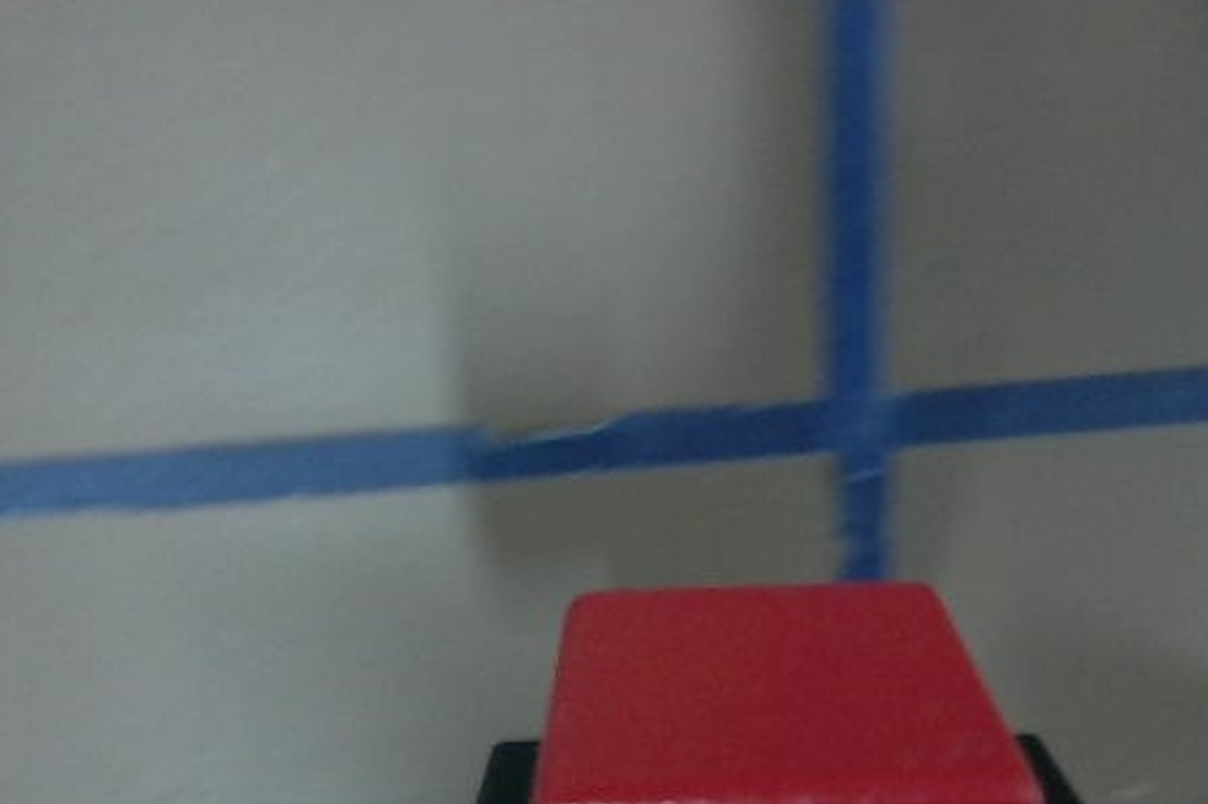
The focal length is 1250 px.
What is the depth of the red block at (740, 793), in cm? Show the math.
True size ≈ 4.8 cm
Edges: (535, 793), (1036, 793)
Size in pixels = 1036 − 535 = 501 px
Depth = focal length × true size / size in pixels = 1250 × 4.8 / 501 = 12.0 cm
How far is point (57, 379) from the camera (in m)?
0.20
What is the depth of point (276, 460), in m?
0.21
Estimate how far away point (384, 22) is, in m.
0.20
